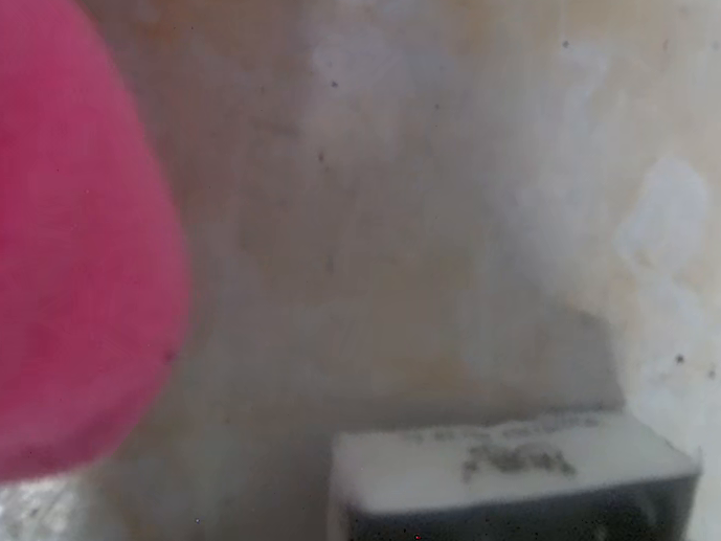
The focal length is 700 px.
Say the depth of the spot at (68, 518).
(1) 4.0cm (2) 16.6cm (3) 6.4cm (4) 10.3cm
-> 4
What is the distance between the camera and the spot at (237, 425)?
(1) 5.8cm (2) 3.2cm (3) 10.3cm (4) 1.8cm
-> 3
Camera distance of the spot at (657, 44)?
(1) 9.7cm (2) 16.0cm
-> 1
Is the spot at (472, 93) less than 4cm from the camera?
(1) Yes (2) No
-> 2
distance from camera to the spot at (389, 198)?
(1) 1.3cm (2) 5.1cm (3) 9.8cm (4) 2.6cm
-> 3
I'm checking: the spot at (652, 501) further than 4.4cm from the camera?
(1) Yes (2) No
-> 1
